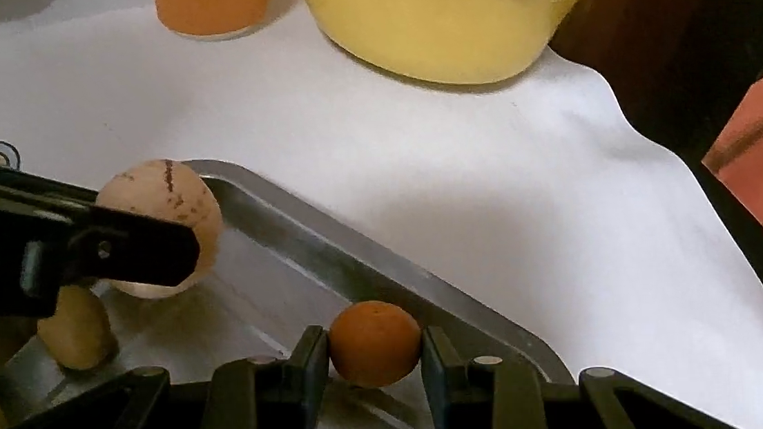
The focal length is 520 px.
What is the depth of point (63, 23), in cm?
30.0
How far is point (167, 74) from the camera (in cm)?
28.3
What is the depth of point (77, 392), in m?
0.154
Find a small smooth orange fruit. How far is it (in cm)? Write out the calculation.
Location: (374, 336)
Opposite edges: (375, 301), (375, 387)
Span in the image = 387 − 301 = 86 px
Real span ≈ 2.4 cm
Distance from the camera = focal length × real span / span in the image = 520 × 2.4 / 86 = 14.5 cm
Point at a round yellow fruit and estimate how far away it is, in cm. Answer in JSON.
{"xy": [163, 190], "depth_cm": 15.3}
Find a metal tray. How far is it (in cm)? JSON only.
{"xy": [290, 264], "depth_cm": 21.0}
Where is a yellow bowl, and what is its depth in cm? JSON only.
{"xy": [458, 21], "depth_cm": 25.8}
